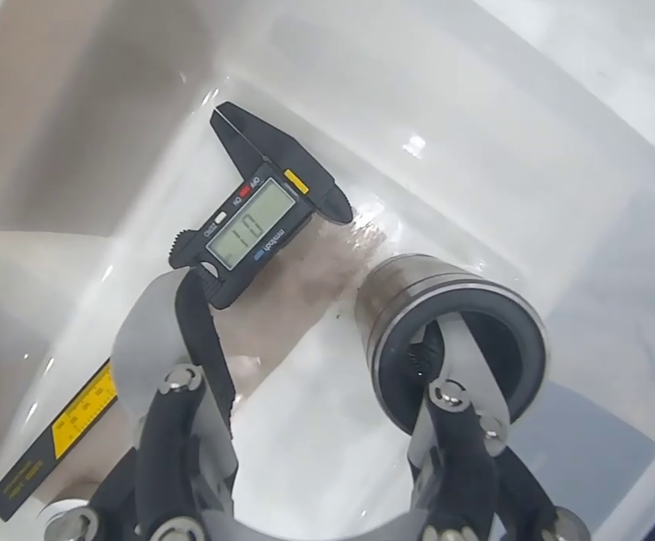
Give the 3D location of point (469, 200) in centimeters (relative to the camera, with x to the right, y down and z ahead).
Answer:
(6.5, -3.2, 17.6)

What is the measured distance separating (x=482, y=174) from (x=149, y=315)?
15.3cm

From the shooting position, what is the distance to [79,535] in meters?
0.064

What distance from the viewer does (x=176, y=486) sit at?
0.067 metres

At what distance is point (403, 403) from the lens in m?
0.109

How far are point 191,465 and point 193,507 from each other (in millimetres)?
10

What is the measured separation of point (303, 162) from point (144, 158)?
0.226 ft

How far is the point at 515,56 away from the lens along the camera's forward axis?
0.079 metres

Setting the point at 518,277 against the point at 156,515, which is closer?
the point at 156,515

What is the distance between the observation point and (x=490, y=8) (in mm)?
174

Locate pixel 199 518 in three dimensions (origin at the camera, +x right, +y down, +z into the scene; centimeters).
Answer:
(-2.3, 4.4, 6.1)

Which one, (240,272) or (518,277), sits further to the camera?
(518,277)

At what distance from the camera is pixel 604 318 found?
18.2cm

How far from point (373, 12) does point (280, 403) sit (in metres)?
0.155

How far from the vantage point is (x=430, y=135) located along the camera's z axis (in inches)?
6.84

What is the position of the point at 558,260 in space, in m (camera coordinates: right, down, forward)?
(0.110, -0.005, 0.180)

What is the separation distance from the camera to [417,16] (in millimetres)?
80

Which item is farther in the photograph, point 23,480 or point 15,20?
point 23,480

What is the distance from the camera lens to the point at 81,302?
0.169 m

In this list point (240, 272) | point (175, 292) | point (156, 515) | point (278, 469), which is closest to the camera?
point (156, 515)

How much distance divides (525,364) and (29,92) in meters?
0.154

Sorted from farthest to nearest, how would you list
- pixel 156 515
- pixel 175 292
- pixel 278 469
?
pixel 278 469
pixel 175 292
pixel 156 515

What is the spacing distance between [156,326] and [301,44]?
136 millimetres
